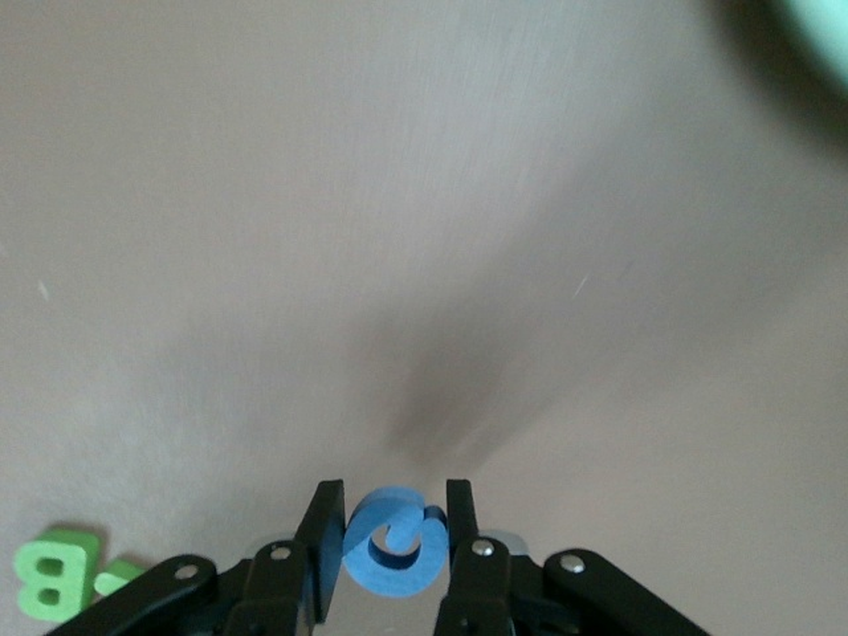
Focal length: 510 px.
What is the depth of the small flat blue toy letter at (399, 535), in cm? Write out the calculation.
Actual size ≈ 3.1 cm
Endpoints: (372, 591), (420, 495)
Size in the image = √((420 - 372)² + (591 - 495)²) = 107 px
Depth = focal length × actual size / size in the image = 510 × 3.1 / 107 = 14.8 cm
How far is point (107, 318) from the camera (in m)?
0.19
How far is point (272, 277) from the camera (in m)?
0.19
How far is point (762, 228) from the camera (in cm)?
19.4
